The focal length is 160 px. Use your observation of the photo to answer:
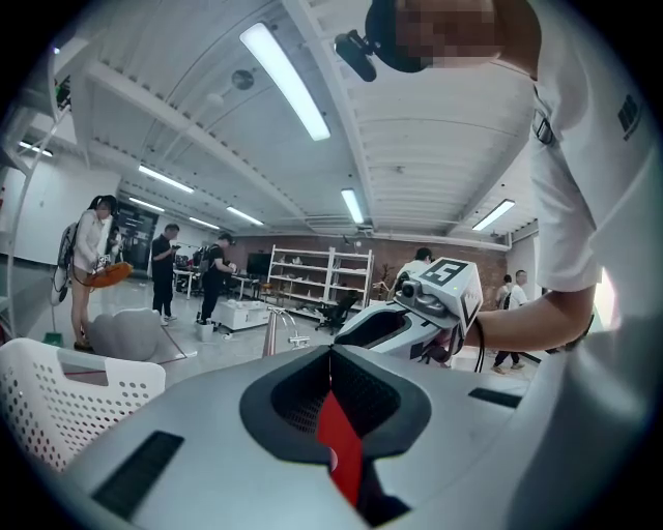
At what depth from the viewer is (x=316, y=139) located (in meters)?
1.41

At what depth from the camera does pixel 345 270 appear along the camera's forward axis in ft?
14.07

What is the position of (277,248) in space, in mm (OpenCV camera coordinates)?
(-1756, -607, 5003)

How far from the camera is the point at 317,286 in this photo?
4.54 meters

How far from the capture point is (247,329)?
9.113 ft

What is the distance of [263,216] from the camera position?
4646 mm

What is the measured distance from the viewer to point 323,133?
132.8cm

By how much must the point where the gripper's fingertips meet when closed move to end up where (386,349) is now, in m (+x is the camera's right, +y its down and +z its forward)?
(0.047, 0.026, 0.027)

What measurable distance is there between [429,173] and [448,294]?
2831mm

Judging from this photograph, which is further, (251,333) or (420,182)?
(251,333)

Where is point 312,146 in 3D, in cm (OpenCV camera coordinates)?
(-26.4, -177.3, 195.9)

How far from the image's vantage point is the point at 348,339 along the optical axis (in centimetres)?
19.6

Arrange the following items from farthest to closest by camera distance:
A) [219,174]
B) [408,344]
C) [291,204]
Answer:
[291,204] → [219,174] → [408,344]

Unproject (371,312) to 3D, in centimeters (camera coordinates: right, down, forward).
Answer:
(5.7, 6.3, 21.2)

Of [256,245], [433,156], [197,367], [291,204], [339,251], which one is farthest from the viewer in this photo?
[256,245]

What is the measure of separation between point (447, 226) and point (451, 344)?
4.68 metres

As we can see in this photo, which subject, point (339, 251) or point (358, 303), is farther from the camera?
point (339, 251)

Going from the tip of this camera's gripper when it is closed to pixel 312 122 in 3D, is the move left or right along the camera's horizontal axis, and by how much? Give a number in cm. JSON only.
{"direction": "left", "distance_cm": 18.4}

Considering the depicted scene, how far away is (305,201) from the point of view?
3.71 metres

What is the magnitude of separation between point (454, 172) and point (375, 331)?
2.92 m

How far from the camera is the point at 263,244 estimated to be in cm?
519.8

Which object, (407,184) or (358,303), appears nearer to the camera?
(407,184)

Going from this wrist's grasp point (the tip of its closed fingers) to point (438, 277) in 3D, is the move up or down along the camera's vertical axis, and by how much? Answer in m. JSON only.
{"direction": "up", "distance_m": 0.040}

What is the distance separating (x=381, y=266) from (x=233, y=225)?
5200 millimetres

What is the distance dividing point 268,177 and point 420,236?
12.912 feet

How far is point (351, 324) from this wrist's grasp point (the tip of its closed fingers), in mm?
102

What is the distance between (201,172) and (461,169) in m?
4.84
